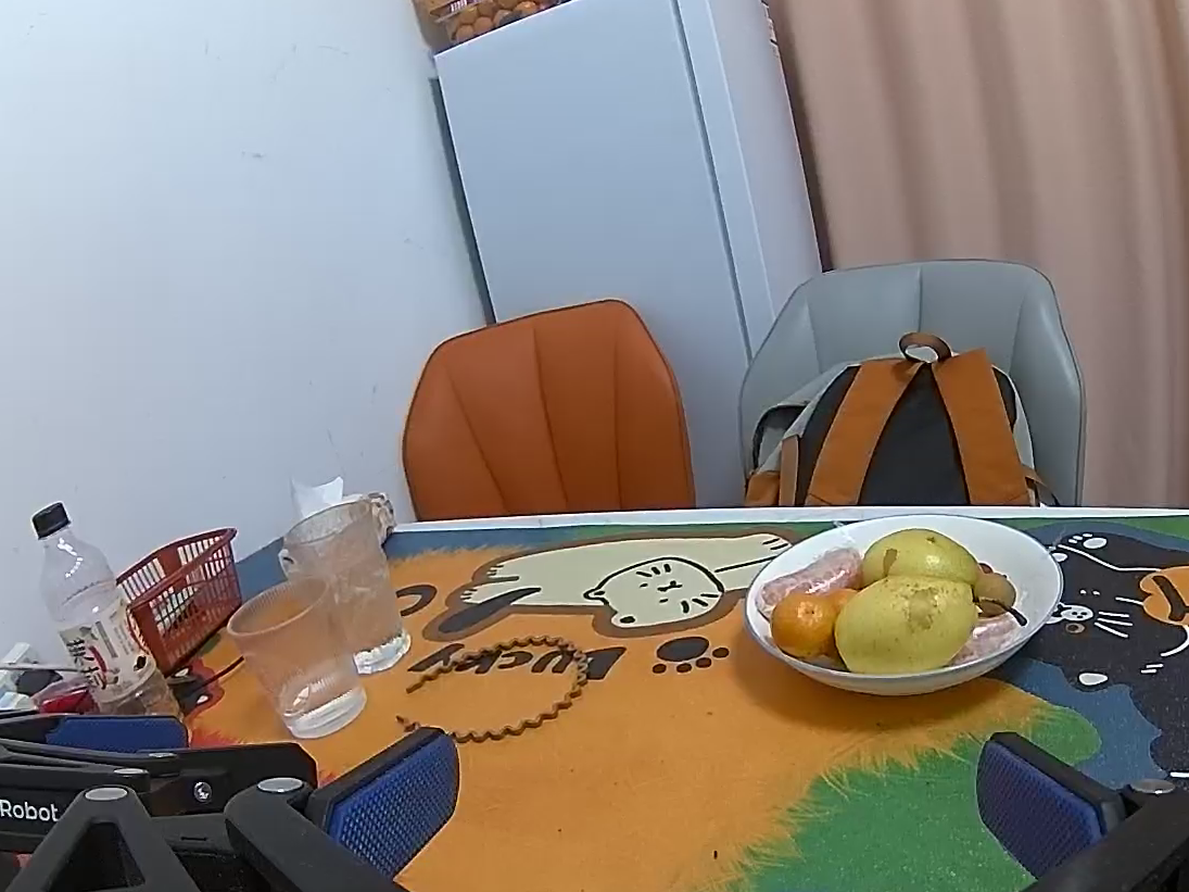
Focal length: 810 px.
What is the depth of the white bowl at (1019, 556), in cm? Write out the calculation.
Physical span ≈ 20.1 cm
Edges: (745, 622), (1061, 589)
Apparent span = √((1061 - 745)² + (622 - 589)²) = 318 px
Depth = focal length × physical span / apparent span = 810 × 20.1 / 318 = 51.2 cm
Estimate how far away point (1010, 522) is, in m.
0.65
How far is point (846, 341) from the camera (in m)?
1.07
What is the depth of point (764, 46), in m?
1.37
